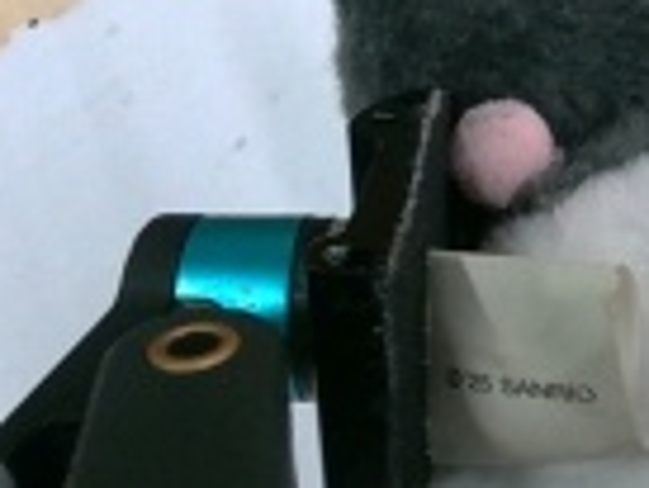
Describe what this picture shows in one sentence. A close-up shows a black gripper with a shiny teal part next to a fuzzy grey and white item that has a pink pom-pom and a pale printed tag, with a white surface behind.
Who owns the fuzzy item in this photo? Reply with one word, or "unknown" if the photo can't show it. Unknown
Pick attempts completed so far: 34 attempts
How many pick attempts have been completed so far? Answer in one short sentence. 34 pick attempts have been completed so far.
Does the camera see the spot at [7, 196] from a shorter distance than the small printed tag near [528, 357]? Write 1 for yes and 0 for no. 0
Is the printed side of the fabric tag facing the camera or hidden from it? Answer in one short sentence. The printed side of the tag is facing the camera.
